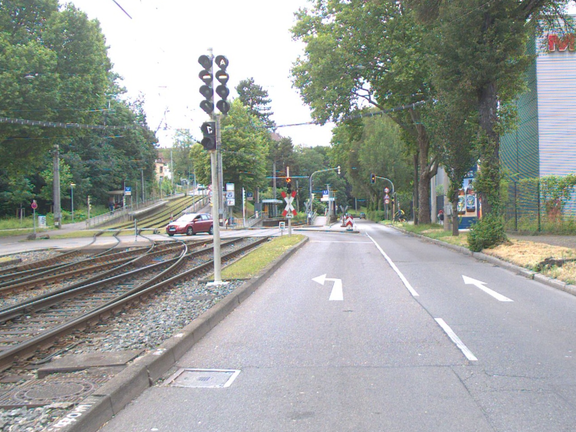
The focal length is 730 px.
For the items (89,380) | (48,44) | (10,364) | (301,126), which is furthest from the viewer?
(48,44)

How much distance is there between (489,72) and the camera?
78.3ft

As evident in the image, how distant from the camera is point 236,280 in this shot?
49.7ft

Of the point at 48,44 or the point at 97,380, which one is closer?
the point at 97,380

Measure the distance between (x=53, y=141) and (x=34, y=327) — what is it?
58577 millimetres

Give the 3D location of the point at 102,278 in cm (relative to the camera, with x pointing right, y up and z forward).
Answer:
(-449, -146, 1812)

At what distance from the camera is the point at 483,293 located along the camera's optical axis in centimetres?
1359

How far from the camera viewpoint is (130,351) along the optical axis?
7579 mm

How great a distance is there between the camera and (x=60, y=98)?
5300 cm

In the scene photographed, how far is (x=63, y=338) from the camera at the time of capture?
359 inches

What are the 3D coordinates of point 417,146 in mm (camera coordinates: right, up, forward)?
(9279, 4754, 51221)

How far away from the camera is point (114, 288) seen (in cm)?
1610

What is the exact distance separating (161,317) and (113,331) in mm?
1058

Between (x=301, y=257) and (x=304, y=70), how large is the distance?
23.8m

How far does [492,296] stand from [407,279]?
3.37 metres

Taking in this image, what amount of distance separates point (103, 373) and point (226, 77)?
8.87 metres

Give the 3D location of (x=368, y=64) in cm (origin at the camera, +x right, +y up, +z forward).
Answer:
(520, 929, 4626)

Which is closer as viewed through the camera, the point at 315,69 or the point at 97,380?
the point at 97,380

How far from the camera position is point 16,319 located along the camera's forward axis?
1130 cm

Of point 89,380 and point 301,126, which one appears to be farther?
point 301,126

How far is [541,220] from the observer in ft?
118

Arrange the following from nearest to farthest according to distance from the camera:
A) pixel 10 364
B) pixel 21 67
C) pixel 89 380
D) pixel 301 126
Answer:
pixel 89 380 < pixel 10 364 < pixel 301 126 < pixel 21 67

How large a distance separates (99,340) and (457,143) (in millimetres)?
26154
